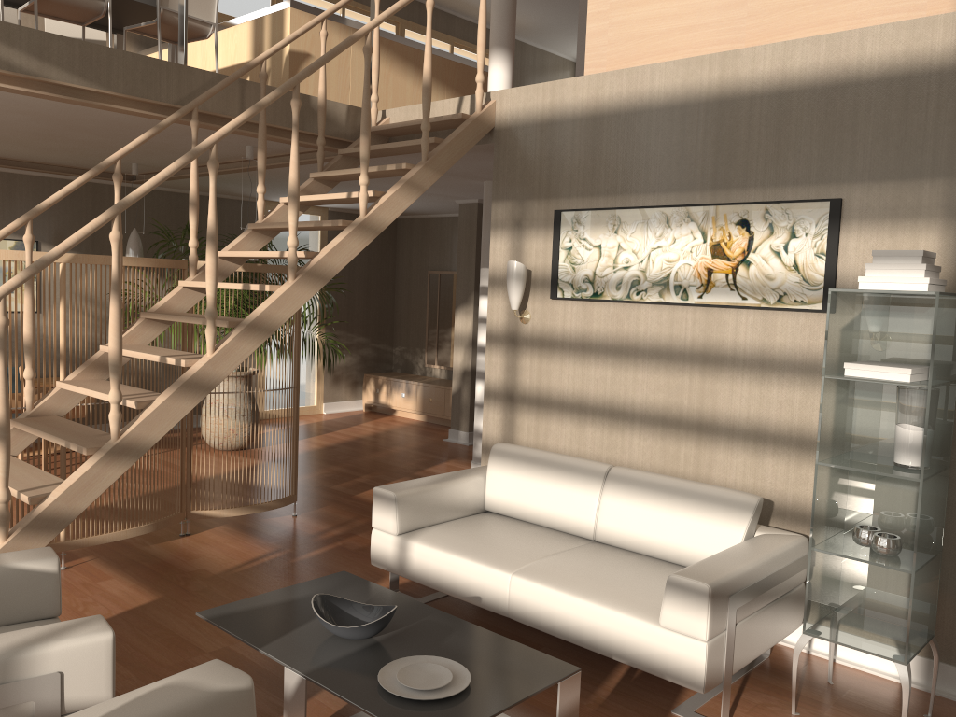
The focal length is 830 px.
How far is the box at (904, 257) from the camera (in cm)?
296.6
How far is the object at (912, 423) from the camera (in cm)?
299.8
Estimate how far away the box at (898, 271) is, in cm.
297.1
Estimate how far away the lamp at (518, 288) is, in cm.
467.4
